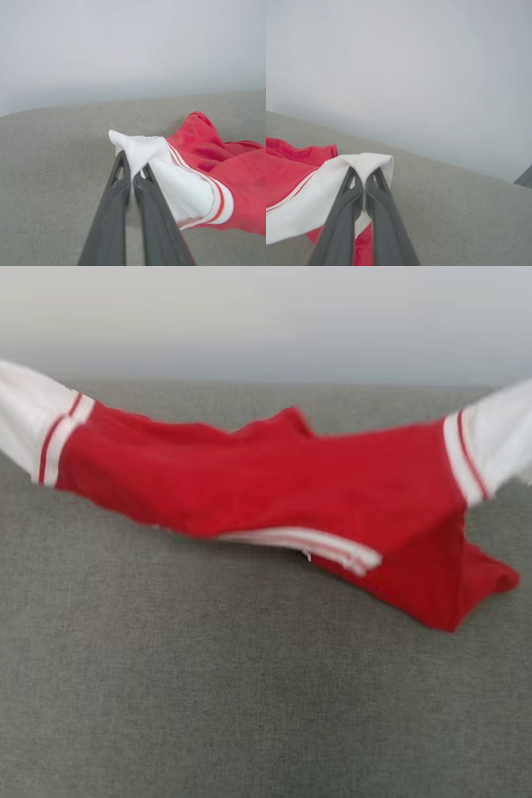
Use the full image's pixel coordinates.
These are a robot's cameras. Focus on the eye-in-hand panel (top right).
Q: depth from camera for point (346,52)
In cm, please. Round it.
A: 50cm from the camera.
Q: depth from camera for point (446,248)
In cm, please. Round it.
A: 34cm from the camera.
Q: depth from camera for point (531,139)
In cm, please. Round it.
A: 54cm from the camera.
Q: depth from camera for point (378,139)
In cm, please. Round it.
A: 69cm from the camera.
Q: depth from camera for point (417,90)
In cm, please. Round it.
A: 53cm from the camera.
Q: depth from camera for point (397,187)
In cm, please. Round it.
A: 41cm from the camera.
